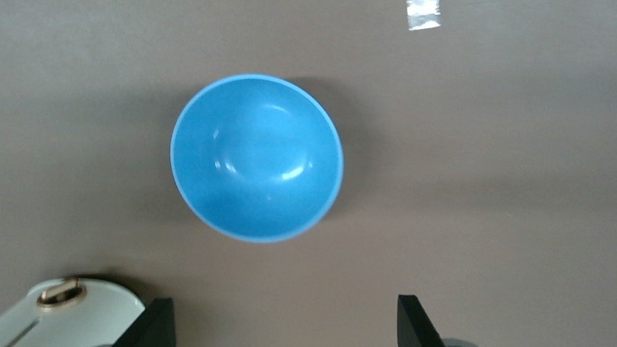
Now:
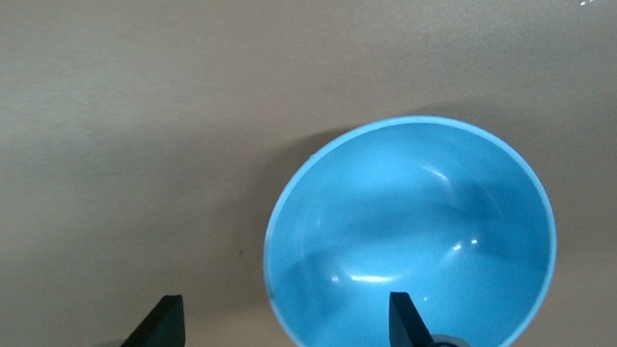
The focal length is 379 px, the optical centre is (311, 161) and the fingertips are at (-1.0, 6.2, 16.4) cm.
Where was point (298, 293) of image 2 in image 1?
[193, 173]
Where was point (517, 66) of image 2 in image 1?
[361, 61]
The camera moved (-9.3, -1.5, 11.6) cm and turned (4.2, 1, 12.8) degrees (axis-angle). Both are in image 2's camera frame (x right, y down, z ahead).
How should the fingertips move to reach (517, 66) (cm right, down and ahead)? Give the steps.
Match in image 1: (361, 61)
Lens distortion: small
Without the rotation = (361, 61) rotated by (-4.2, -1, -12.8) degrees = (334, 82)
Disparity in x = 334 − 517 = -183 px
Pixels from centre = 334 − 311 = 23 px
Depth = (focal length × move right − pixels from centre × move ahead) ÷ disparity = (379 × (-9.3) − 23 × 11.6) ÷ (-183) = (-3524.7 − 266.8) ÷ (-183) = -3791.5 ÷ (-183) = 20.7 cm
Right of the camera = (x − centre x) × depth ÷ focal length = (517 − 311) × 20.7 ÷ 379 = 11.3 cm
Down from the camera = (y − centre y) × depth ÷ focal length = (66 − 161) × 20.7 ÷ 379 = -5.2 cm
Offset = (right, down, depth) − fingertips = (11.3, -5.2, 20.7) − (-1.0, 6.2, 16.4) = (12.3, -11.4, 4.3) cm
Between the fingers? no
